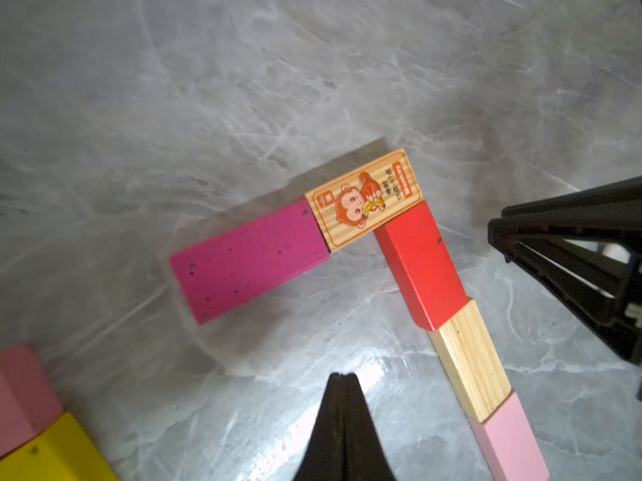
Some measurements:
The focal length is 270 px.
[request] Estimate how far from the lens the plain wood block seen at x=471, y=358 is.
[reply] 14.7 cm.
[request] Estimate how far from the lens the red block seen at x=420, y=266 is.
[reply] 14.0 cm.
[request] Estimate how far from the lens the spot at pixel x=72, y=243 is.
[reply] 11.4 cm.
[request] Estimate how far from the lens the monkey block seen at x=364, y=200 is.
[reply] 13.2 cm.
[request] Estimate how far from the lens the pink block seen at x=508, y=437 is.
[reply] 15.1 cm.
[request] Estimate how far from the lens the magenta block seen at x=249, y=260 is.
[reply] 11.6 cm.
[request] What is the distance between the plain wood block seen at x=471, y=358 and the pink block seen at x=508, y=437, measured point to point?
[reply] 5.2 cm.
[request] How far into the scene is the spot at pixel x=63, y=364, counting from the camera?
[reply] 11.1 cm.
